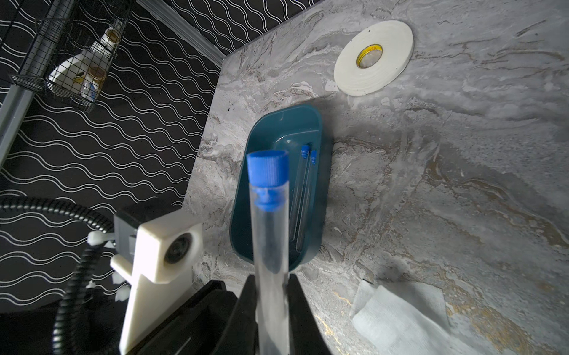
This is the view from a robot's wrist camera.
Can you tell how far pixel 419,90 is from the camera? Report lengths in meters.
0.277 m

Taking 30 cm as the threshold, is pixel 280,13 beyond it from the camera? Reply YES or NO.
YES

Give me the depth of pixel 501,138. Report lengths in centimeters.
21.2 cm

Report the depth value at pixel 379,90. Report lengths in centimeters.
31.5 cm

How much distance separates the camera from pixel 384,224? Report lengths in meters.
0.261 m

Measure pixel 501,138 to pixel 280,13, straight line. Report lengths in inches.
21.9 in

